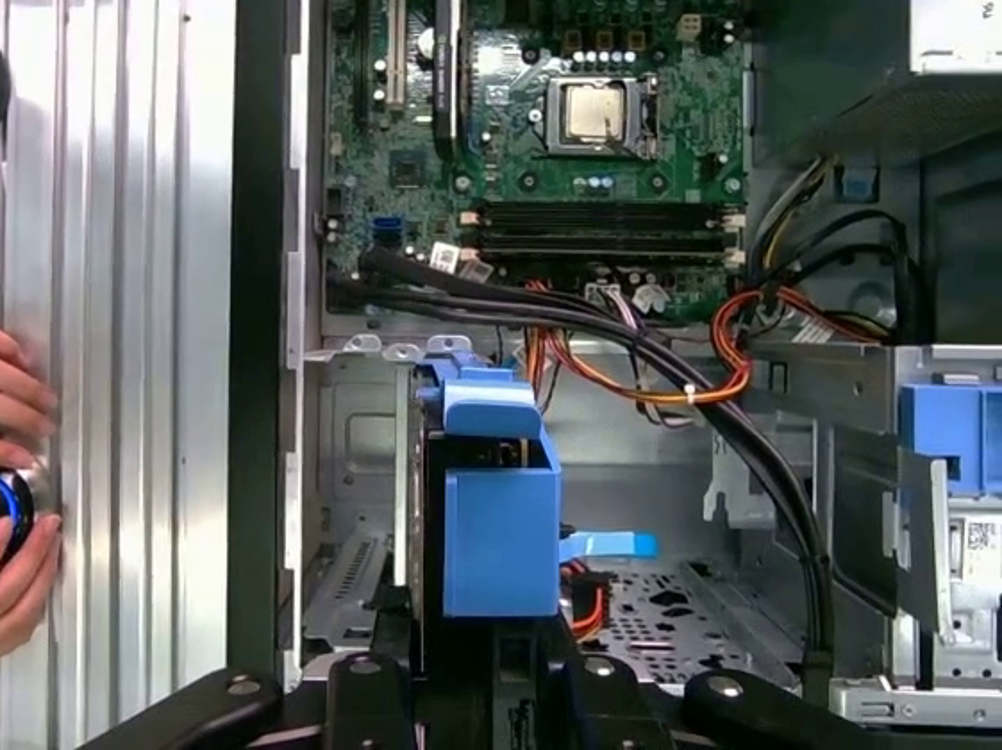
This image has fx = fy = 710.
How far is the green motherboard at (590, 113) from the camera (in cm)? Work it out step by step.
Physical span ≈ 24.2 cm
Edge pixels: (327, 103), (741, 119)
Span in pixels = sqrt((741 - 327)^2 + (119 - 103)^2) = 414 px
Depth = focal length * physical span / span in pixels = 710 * 24.2 / 414 = 41.5 cm
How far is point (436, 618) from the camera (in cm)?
12.7
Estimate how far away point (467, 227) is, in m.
0.405
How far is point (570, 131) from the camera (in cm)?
40.4
